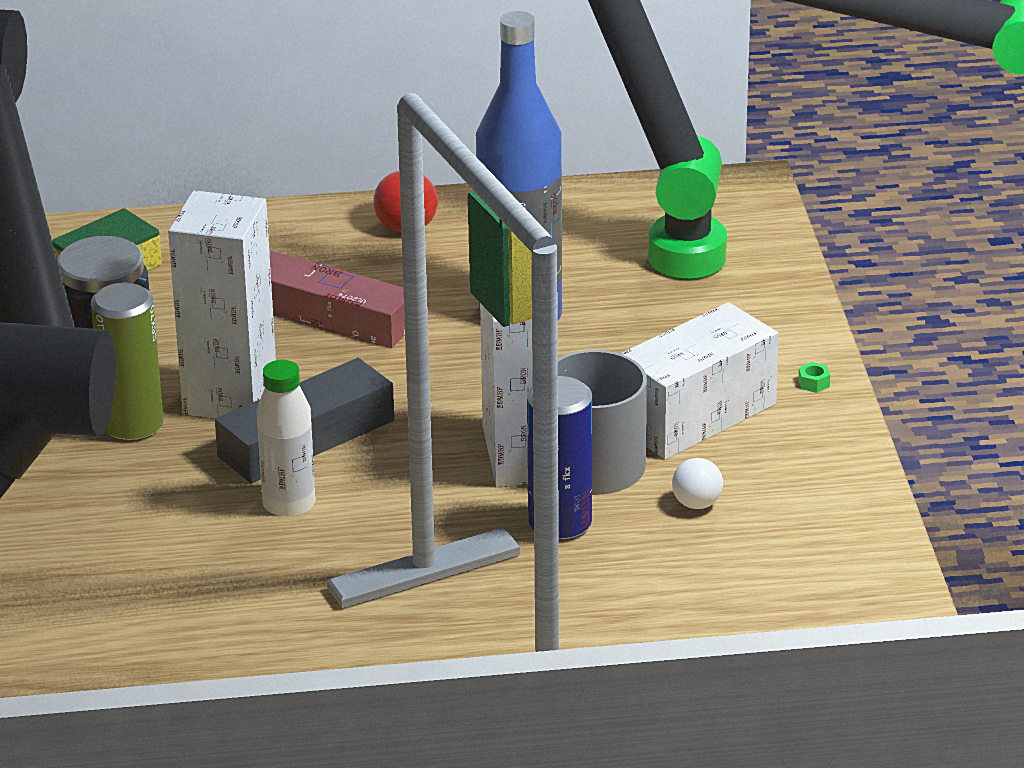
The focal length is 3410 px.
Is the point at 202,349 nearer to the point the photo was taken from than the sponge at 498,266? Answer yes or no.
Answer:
no
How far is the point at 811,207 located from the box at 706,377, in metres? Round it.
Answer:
1.6
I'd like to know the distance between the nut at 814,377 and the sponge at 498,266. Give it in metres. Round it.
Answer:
0.6
